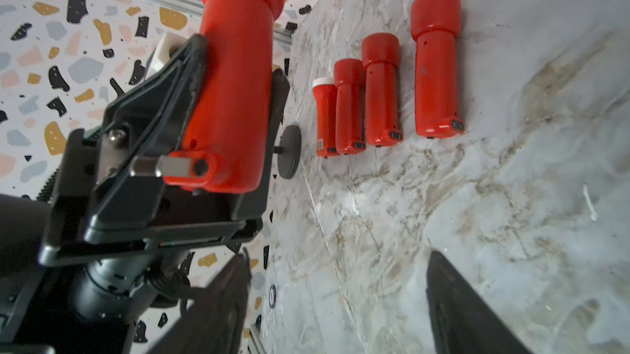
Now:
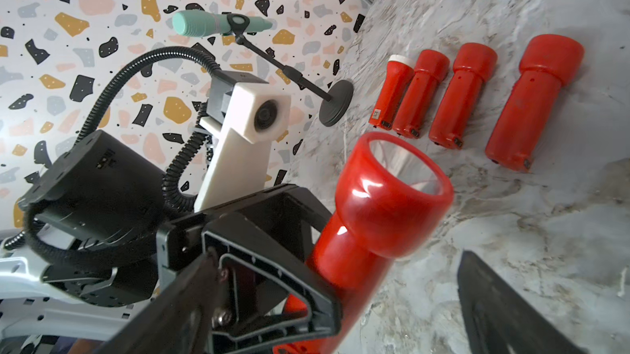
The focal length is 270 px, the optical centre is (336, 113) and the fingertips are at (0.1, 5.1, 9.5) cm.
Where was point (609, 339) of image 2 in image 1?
[608, 276]
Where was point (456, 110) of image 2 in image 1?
[381, 105]
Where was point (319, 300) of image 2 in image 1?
out of view
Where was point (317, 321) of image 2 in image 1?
out of view
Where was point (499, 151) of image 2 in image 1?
[429, 124]
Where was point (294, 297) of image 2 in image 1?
out of view
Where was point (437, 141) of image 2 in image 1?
[378, 144]
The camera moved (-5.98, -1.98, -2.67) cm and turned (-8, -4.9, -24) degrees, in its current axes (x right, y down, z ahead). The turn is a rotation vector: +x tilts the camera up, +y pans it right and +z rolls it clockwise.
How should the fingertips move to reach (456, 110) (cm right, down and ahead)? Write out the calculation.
Same point in image 1: (381, 105)
Lens distortion: small
With the camera's turn undone = (381, 105) rotated by (8, 4.9, 24) degrees = (412, 92)
Disparity in x = 412 − 456 = -44 px
Pixels from centre = 412 − 336 = 76 px
Depth = (focal length × move right − pixels from centre × move ahead) / disparity = (270 × (-5.98) − 76 × (-2.67)) / (-44) = (-1614.6 − (-202.92)) / (-44) = -1411.68 / (-44) = 32.1 cm
Right of the camera ≈ 14.1 cm
Down from the camera ≈ -0.2 cm
Offset = (right, down, depth) − fingertips = (14.1, -0.2, 32.1) − (0.1, 5.1, 9.5) = (14.0, -5.3, 22.6) cm
Would the fingertips close on that exact spot? no
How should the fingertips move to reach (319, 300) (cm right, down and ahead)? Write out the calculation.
Same point in image 1: out of view, so can't triangulate
Estimated depth ≈ 11.7 cm
Right of the camera ≈ -0.8 cm
Down from the camera ≈ 7.6 cm
Offset = (right, down, depth) − fingertips = (-0.8, 7.6, 11.7) − (0.1, 5.1, 9.5) = (-0.9, 2.5, 2.2) cm
Would the fingertips close on that exact spot? no
